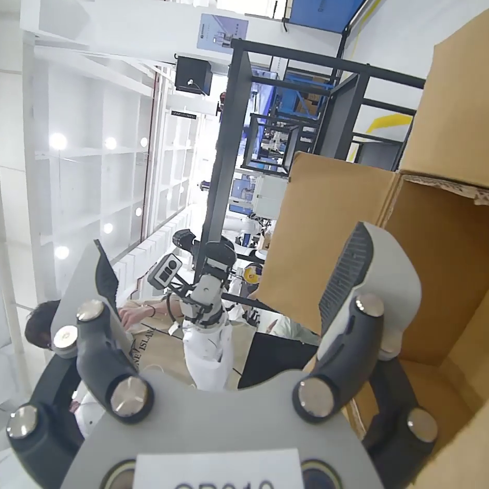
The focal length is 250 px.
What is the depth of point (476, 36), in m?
0.164
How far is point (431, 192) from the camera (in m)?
0.252
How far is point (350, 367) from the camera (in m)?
0.062
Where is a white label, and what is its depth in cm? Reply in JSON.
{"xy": [276, 469], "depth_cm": 4.6}
